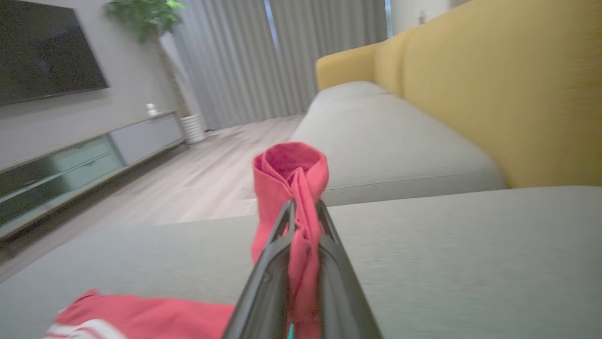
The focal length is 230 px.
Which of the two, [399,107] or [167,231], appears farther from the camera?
[399,107]

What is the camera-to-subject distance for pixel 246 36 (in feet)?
10.390

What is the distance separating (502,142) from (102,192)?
2.754 metres

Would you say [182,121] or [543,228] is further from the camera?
[182,121]

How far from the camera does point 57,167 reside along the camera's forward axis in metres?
1.558

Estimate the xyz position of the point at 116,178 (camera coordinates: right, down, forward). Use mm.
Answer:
(-1914, -104, 2353)

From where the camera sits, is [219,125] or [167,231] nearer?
[167,231]

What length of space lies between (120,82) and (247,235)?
302.3 centimetres

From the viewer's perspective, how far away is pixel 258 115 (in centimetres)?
365.2

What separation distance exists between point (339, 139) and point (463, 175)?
336 mm

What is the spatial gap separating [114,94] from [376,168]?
2916 millimetres

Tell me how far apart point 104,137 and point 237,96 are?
2.061 metres

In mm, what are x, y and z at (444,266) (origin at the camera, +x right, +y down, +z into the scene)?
(137, 75, 219)

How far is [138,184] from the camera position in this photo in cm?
202.5

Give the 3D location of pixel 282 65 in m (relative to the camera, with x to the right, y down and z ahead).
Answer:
(-0.267, -1.741, 3.274)

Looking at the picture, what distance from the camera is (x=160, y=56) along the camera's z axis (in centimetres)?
278.2

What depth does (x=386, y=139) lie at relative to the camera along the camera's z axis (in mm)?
615

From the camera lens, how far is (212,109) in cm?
372.1

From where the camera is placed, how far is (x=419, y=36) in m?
1.013

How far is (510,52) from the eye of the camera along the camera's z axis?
16.94 inches

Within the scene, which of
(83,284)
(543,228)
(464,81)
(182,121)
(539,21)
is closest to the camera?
(543,228)

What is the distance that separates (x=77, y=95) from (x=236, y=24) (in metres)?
2.124

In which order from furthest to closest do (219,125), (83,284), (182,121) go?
(219,125), (182,121), (83,284)
